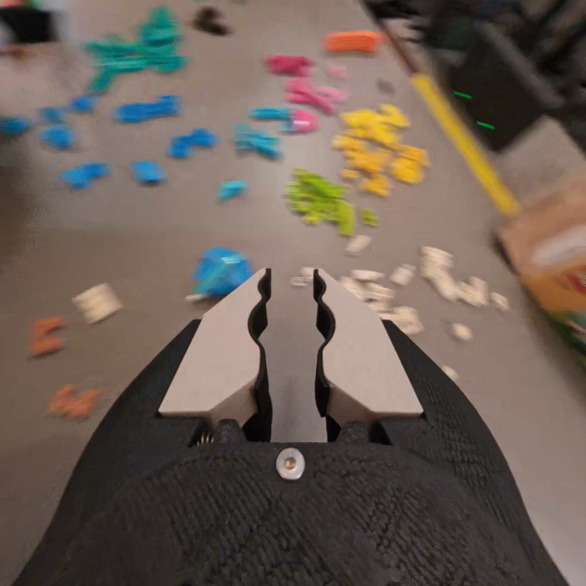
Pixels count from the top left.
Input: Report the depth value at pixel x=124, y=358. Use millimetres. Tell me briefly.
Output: Looking through the camera, pixel x=124, y=358 is about 179 millimetres away.
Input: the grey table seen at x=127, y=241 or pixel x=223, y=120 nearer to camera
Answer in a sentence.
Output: Between the grey table seen at x=127, y=241 and pixel x=223, y=120, the one closer to the camera is the grey table seen at x=127, y=241.
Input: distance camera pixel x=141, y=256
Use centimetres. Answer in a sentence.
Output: The estimated depth of pixel x=141, y=256 from the camera is 20.2 centimetres.
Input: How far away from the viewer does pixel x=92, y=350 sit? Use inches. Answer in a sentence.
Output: From where the picture was taken, pixel x=92, y=350 is about 7.0 inches away.
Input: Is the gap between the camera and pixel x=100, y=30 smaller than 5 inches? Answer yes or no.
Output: No.
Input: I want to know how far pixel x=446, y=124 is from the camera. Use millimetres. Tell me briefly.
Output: The depth of pixel x=446, y=124 is 303 millimetres.
